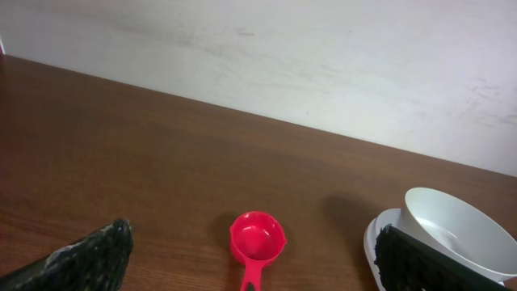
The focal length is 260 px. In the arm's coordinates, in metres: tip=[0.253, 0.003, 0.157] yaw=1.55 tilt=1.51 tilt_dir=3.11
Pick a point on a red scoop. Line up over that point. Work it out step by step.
Red scoop: pixel (257, 242)
Spot straight below the gripper: below the image
Error right in the image ~ 0.034 m
Error up in the image ~ 0.138 m
Image right, in the arm's axes = (cos(yaw), sin(yaw)) = (cos(1.55), sin(1.55)) = (0.021, 1.000)
Image up, in the arm's axes = (-sin(yaw), cos(yaw)) = (-1.000, 0.021)
Move = error right * image right + error up * image up = 0.034 * (0.021, 1.000) + 0.138 * (-1.000, 0.021) = (-0.137, 0.037) m
New position = tip + move = (0.253, 0.003) + (-0.137, 0.037) = (0.116, 0.040) m
Distance to move = sqrt((-0.137)**2 + 0.037**2) = 0.142 m
Lined up before the move (within 0.02 m)? 0.142 >= 0.02, so no
